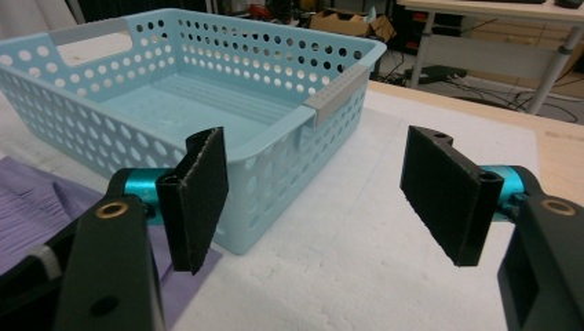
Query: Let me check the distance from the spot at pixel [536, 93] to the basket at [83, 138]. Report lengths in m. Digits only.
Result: 1.778
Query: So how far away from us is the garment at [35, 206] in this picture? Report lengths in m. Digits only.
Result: 0.189
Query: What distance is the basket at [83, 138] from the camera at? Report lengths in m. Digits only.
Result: 0.216
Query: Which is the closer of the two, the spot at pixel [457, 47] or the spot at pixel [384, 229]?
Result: spot at pixel [384, 229]
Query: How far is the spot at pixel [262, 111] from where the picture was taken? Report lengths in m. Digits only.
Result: 0.329
